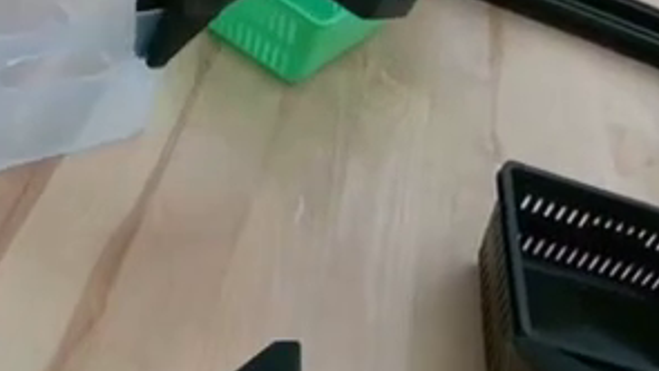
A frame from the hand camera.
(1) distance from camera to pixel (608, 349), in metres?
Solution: roughly 0.375 m
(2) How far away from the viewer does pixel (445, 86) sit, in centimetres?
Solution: roughly 50.7 cm
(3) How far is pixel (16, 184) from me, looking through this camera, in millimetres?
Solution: roughly 336 mm
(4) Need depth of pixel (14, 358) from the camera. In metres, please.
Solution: roughly 0.276 m
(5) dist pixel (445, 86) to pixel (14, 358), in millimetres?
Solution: roughly 336 mm
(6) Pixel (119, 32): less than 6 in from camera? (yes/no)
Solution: no
